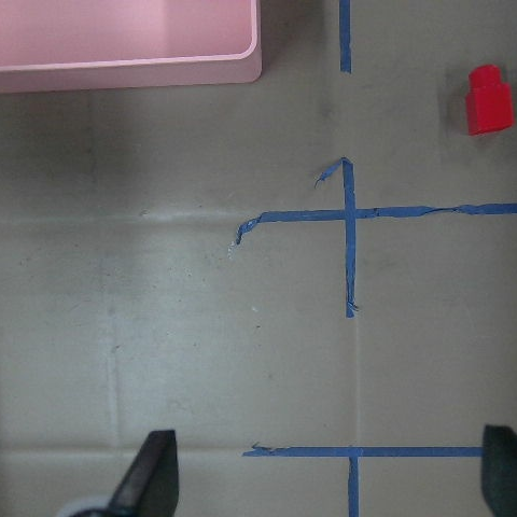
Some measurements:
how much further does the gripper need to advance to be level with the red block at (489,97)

Around 30.1 cm to go.

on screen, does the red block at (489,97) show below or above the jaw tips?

The red block at (489,97) appears above the jaw tips in the photo.

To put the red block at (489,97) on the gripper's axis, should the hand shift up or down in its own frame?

Go up.

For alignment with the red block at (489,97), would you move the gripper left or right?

From what I can see, right.

